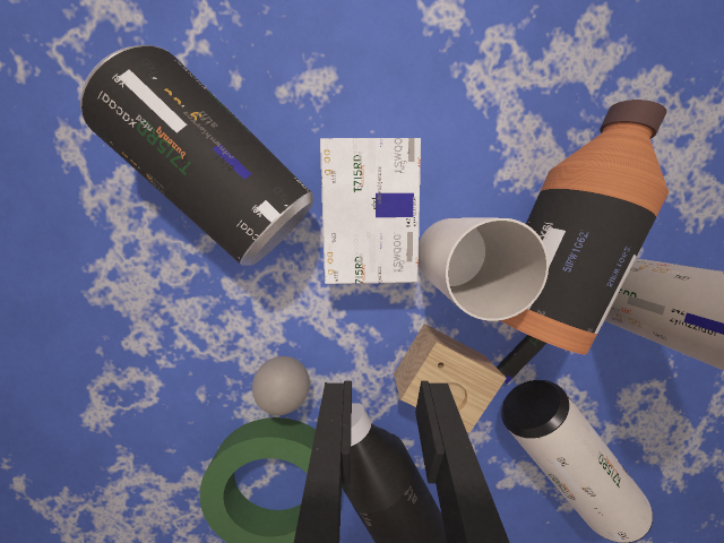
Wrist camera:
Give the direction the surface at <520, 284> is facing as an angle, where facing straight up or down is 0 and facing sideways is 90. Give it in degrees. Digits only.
90
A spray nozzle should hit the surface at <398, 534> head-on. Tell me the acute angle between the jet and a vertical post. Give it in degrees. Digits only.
0
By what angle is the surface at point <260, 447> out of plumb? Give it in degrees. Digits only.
90
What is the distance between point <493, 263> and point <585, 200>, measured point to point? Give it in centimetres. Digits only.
7
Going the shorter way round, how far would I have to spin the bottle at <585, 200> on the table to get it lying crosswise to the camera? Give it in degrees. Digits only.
71
